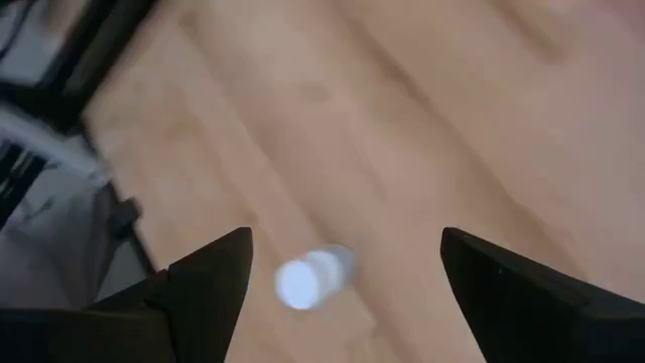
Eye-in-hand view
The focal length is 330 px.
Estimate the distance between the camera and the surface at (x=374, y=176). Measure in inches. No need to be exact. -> 10
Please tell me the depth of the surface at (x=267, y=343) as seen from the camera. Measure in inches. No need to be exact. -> 12
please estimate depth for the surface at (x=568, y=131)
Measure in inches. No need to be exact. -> 8
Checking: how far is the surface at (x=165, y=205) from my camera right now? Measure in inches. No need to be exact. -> 14
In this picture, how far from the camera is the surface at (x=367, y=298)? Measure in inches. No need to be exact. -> 11
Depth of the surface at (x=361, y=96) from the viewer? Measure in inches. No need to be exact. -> 11
